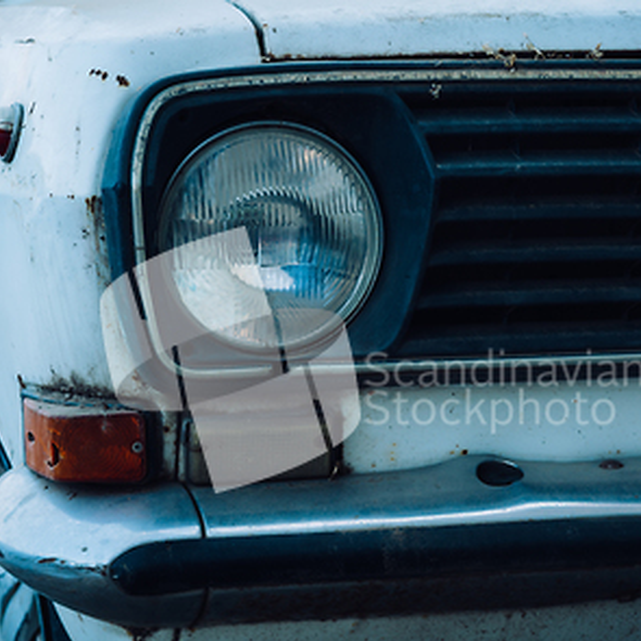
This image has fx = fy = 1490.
1. Wider than 8 cm? I mean the headlight glass. Answer yes or no.
Yes
2. the chrome headlight bezel how wide
In cm, please. Round it. Just the number.
18
3. Work out how far the headlight glass is from the camera's viewpoint. In cm, please. Round it. Just the number.
114
